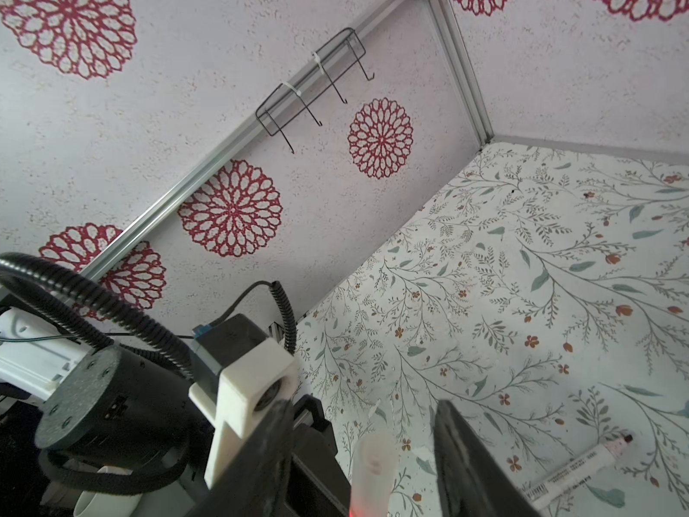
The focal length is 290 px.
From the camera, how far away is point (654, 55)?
0.358 m

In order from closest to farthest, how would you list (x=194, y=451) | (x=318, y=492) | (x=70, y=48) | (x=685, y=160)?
1. (x=318, y=492)
2. (x=194, y=451)
3. (x=685, y=160)
4. (x=70, y=48)

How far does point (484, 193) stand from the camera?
1.938ft

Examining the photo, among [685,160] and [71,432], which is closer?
[71,432]

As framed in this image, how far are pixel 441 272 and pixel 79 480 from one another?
495 mm

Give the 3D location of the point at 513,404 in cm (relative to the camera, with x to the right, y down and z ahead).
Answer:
(20.4, 16.4, 33.7)

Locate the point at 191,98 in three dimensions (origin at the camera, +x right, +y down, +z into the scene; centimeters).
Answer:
(-28.0, -27.7, 54.6)

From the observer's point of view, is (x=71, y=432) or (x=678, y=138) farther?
(x=678, y=138)

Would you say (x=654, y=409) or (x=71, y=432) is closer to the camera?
(x=71, y=432)

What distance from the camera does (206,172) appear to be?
1.895 ft

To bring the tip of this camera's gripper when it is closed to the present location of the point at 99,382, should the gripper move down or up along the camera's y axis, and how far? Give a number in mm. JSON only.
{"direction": "down", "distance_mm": 20}

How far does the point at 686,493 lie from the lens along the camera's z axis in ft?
0.732

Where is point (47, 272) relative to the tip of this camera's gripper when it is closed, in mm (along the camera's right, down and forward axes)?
(-134, -43, 39)

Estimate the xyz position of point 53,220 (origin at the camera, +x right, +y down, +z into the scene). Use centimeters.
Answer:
(-52.8, -6.6, 56.1)

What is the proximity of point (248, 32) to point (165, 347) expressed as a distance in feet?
1.895

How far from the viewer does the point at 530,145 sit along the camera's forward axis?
1.941ft

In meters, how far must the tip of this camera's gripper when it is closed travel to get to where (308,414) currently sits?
0.131

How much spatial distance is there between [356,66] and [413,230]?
1.152 feet

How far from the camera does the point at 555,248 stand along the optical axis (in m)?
0.418

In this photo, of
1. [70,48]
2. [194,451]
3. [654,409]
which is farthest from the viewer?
[70,48]

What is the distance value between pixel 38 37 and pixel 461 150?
839mm

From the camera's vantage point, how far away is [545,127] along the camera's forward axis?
1.895 feet

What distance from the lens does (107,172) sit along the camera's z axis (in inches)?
21.84

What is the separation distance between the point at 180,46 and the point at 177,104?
0.290ft

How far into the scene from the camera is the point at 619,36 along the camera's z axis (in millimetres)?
377

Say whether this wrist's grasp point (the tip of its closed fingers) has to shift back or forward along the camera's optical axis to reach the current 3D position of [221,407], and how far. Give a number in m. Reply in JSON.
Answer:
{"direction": "forward", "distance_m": 0.048}

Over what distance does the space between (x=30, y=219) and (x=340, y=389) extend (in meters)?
0.620
